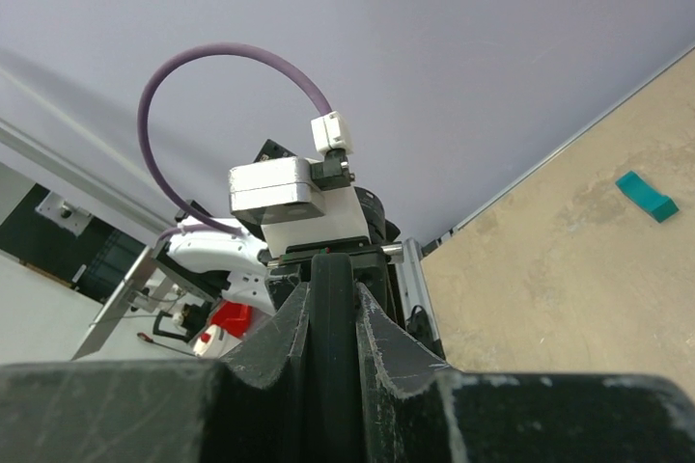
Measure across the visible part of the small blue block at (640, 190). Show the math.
True size ≈ 7.5 cm
Edge pixels: (622, 176), (670, 215)
Size in pixels = √((670 - 622)² + (215 - 176)²) = 62 px
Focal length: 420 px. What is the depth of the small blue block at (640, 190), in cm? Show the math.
Distance = focal length × true size / size in pixels = 420 × 7.5 / 62 = 50.8 cm
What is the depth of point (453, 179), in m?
0.798
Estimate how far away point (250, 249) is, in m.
0.426
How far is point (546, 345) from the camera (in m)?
0.524
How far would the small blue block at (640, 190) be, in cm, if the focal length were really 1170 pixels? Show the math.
Distance = focal length × true size / size in pixels = 1170 × 7.5 / 62 = 141.5 cm
